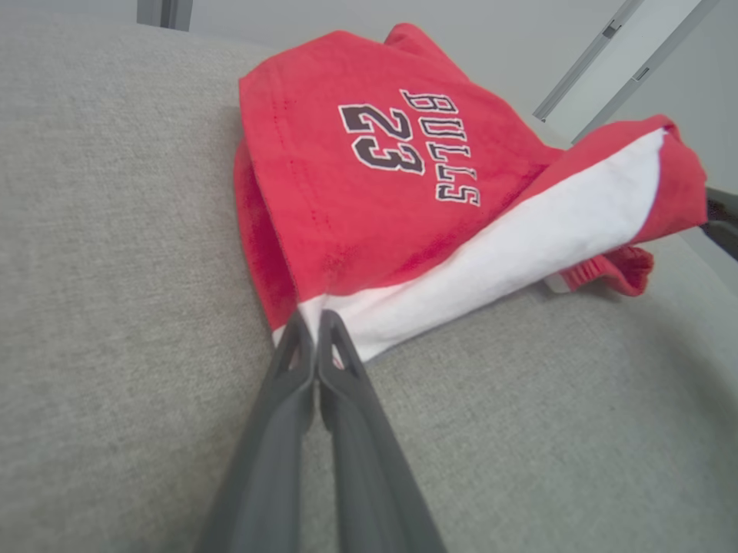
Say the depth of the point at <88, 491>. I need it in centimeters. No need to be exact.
I'd estimate 7 cm.
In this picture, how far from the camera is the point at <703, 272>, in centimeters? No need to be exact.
Looks like 39 cm.
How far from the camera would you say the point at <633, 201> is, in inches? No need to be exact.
Roughly 7 in from the viewpoint.
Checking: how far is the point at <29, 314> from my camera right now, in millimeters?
It's roughly 78 mm from the lens.
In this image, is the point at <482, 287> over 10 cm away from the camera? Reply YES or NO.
YES
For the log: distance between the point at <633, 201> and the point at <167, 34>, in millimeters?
roughly 241 mm
